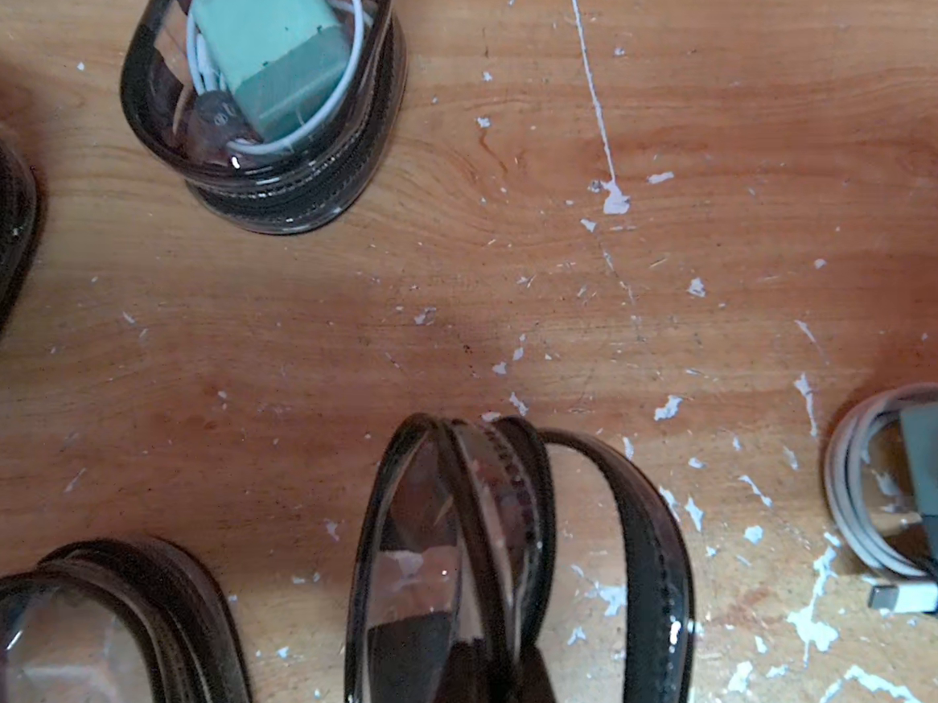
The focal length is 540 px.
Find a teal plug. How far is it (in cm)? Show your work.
Pixel: (265, 16)
Endpoints: (222, 74), (331, 9)
Apparent size = sqrt((331 - 222)^2 + (74 - 9)^2) = 127 px
Actual size: about 4.0 cm
Depth = focal length * actual size / apparent size = 540 * 4.0 / 127 = 17.0 cm
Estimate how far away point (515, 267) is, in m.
0.200
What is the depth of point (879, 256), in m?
0.211
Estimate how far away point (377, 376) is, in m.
0.189
